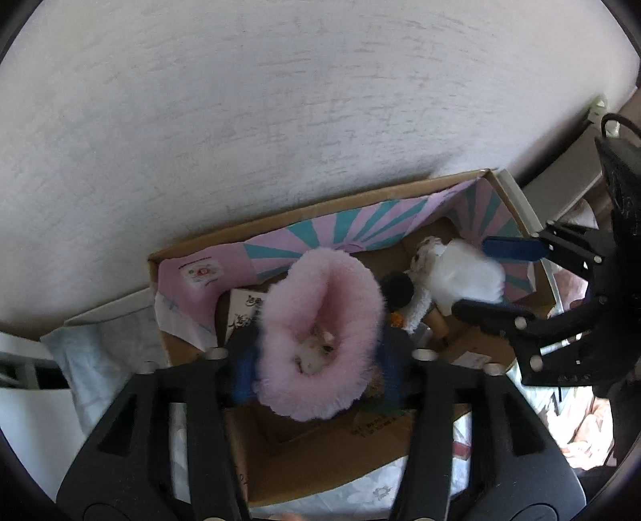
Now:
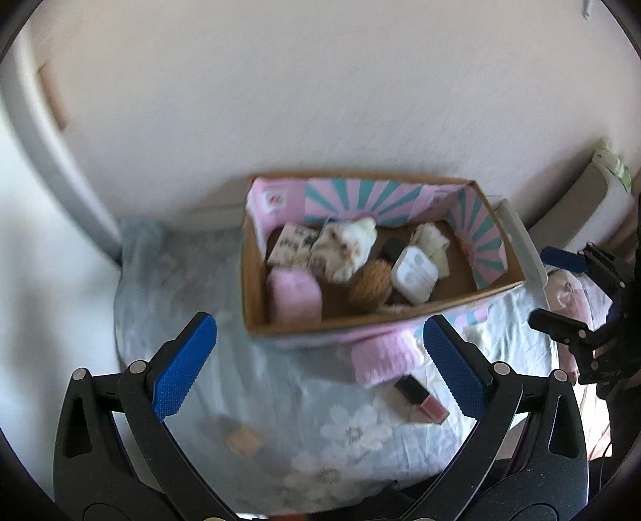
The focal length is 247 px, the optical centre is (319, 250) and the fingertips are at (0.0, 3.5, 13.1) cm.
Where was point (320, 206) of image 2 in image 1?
[276, 259]
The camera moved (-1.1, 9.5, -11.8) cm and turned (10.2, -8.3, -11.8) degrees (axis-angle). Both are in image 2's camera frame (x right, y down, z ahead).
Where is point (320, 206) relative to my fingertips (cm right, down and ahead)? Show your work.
In image 1: (276, 259)
Lens distortion: small
With the camera's turn undone = (276, 259) rotated by (-10.2, 8.3, 11.8) degrees = (306, 298)
Parallax in y = 298 - 206 = 92 px
Pixels from centre = 298 - 250 = 48 px
Depth = (focal length * move down - pixels from centre * move ahead) / parallax = (247 * 9.5 - 48 * (-11.8)) / 92 = (2346.5 - (-566.4)) / 92 = 2912.9 / 92 = 31.7 cm
Right of the camera = (x - centre x) * depth / focal length = (320 - 319) * 31.7 / 247 = 0.1 cm
Down from the camera = (y - centre y) * depth / focal length = (206 - 250) * 31.7 / 247 = -5.6 cm
Offset = (right, down, depth) - fingertips = (0.1, -5.6, 31.7) - (0.0, 3.5, 13.1) = (0.1, -9.1, 18.6) cm
Between the fingers? no
